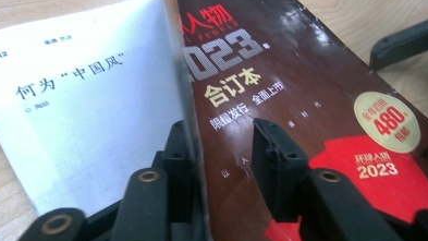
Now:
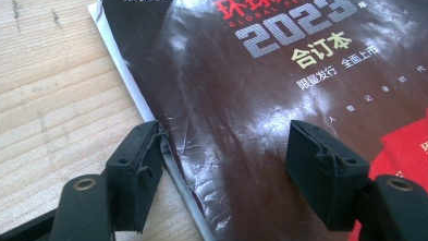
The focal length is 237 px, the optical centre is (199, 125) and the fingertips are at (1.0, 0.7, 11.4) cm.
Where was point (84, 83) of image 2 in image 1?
out of view
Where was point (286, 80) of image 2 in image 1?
[200, 118]
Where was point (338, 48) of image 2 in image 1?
[249, 84]
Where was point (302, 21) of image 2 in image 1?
[214, 56]
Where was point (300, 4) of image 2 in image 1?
[212, 39]
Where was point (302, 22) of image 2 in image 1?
[214, 57]
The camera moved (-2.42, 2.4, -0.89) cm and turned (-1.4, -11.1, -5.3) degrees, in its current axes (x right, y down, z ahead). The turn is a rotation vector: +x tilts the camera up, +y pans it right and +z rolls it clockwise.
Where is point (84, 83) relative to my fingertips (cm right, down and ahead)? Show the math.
Match in image 1: out of view, so can't triangulate
Depth by eye ≈ 12.8 cm
Right of the camera = (x - centre x) * depth / focal length = (84 - 199) * 12.8 / 237 = -6.2 cm
Down from the camera = (y - centre y) * depth / focal length = (83 - 125) * 12.8 / 237 = -2.3 cm
Offset = (right, down, depth) - fingertips = (-6.2, -2.3, 12.8) - (1.0, 0.7, 11.4) = (-7.2, -3.0, 1.4) cm
Would the fingertips close on that exact spot? no
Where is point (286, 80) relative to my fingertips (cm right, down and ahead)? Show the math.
Match in image 1: (200, 118)
Lens distortion: small
With the camera's turn undone = (200, 118) rotated by (1.4, 11.1, 5.3) degrees = (247, 114)
Parallax in x = 247 - 286 = -39 px
Pixels from centre = 247 - 199 = 48 px
Depth = (focal length * move right - pixels from centre * move ahead) / parallax = (237 * (-2.42) - 48 * (-0.89)) / (-39) = (-573.54 - (-42.72)) / (-39) = -530.82 / (-39) = 13.6 cm
Right of the camera = (x - centre x) * depth / focal length = (286 - 199) * 13.6 / 237 = 5.0 cm
Down from the camera = (y - centre y) * depth / focal length = (80 - 125) * 13.6 / 237 = -2.6 cm
Offset = (right, down, depth) - fingertips = (5.0, -2.6, 13.6) - (1.0, 0.7, 11.4) = (4.0, -3.3, 2.2) cm
Would the fingertips close on that exact spot? no
